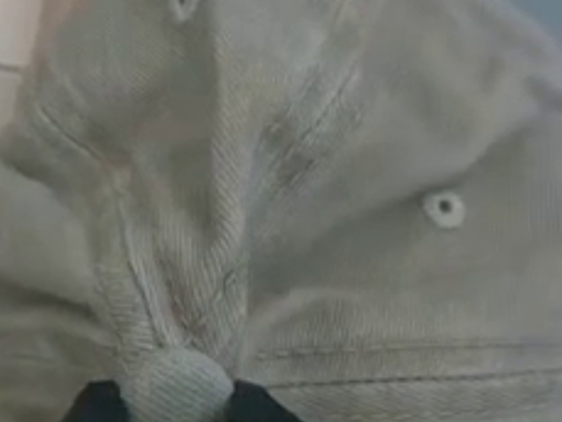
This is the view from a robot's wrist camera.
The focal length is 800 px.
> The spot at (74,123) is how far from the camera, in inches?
Depth: 5.4 inches.
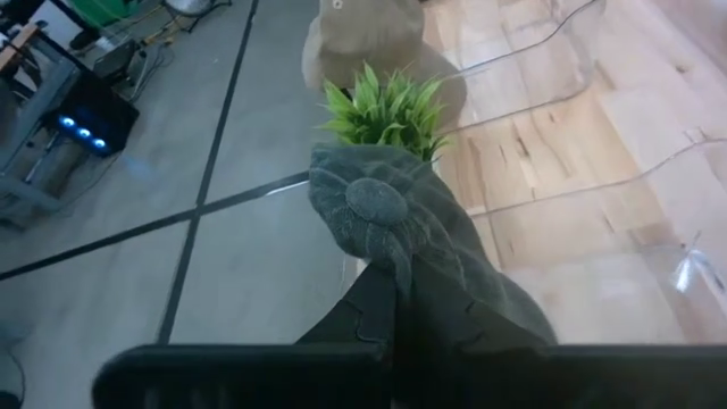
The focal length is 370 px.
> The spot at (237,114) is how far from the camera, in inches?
Depth: 99.6 inches.
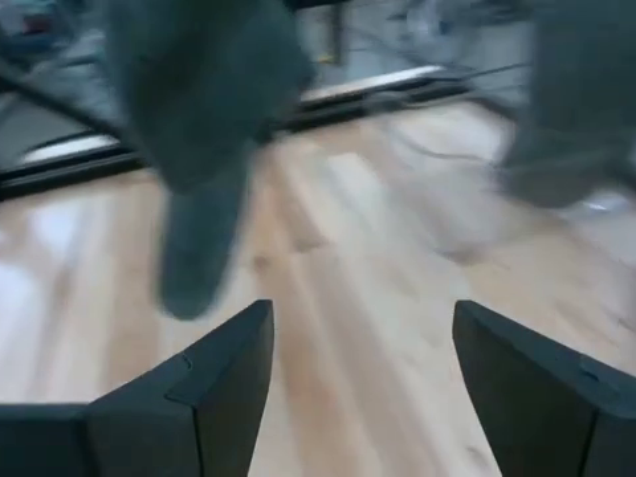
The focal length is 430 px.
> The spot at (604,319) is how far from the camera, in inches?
Depth: 12.7 inches.
